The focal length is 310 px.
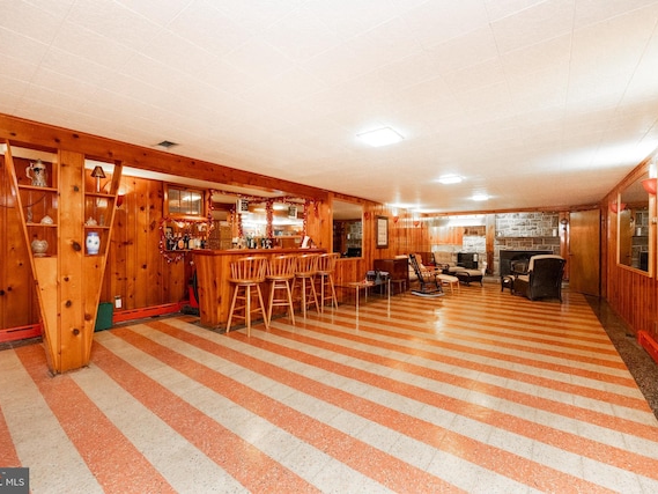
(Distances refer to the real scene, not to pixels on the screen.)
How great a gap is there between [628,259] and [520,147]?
351 cm

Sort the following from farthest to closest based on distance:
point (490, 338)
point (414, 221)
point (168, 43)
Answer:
point (414, 221), point (490, 338), point (168, 43)

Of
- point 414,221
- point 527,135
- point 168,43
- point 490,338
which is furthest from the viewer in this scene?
point 414,221

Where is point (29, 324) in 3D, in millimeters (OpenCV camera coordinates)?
(-4364, 1128, 4354)

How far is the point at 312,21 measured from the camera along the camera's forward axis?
1.69 meters

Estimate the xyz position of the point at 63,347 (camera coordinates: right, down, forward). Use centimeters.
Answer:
(-276, 104, 311)

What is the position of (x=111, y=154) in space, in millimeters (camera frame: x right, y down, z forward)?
(-2591, -1099, 3592)

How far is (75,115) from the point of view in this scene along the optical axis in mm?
2869

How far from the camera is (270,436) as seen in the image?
6.93 feet

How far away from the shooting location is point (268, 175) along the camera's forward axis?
5.56 meters

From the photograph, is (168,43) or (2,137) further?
(2,137)

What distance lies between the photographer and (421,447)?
79.3 inches

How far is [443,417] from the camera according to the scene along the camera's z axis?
7.78ft

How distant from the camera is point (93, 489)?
1.63 m

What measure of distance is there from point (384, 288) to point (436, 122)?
5.50 metres

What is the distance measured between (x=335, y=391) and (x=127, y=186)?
16.8ft

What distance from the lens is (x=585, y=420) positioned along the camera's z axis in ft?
7.68

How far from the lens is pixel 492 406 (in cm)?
254

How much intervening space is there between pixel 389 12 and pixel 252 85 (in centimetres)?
117

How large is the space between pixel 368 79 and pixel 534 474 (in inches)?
107

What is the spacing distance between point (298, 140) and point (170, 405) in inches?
117

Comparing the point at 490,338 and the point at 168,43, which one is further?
the point at 490,338

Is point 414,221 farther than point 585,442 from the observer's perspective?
Yes
